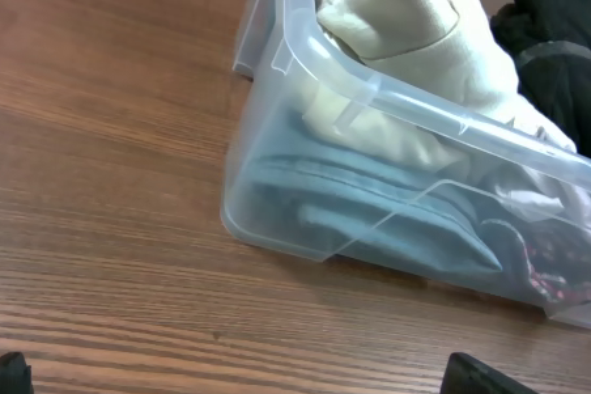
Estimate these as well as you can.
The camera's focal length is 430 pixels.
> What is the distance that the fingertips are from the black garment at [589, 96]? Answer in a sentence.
Distance from the claw tips to the black garment at [589, 96] is estimated at 288 mm.
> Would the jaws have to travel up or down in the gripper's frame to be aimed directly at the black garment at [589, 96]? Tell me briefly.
Shift up.
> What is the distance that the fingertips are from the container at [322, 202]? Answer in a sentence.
Distance from the claw tips to the container at [322, 202] is estimated at 147 mm.
